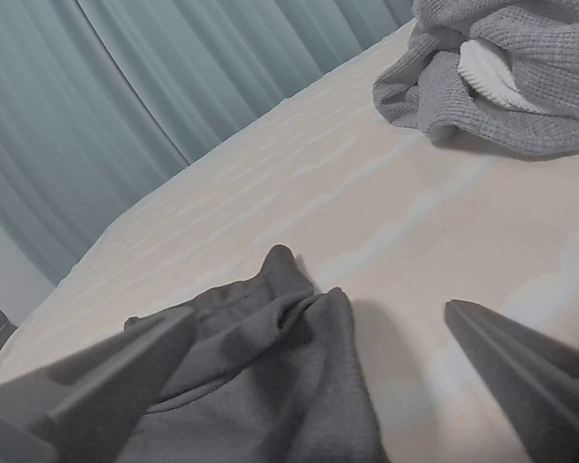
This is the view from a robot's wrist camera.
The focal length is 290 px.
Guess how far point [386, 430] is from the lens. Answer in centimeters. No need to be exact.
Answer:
8
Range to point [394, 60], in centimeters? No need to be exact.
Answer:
44
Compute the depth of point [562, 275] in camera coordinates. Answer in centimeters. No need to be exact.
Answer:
7
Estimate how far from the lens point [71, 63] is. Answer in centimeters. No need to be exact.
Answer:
112
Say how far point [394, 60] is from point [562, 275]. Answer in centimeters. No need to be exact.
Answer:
49
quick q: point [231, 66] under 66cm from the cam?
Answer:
no
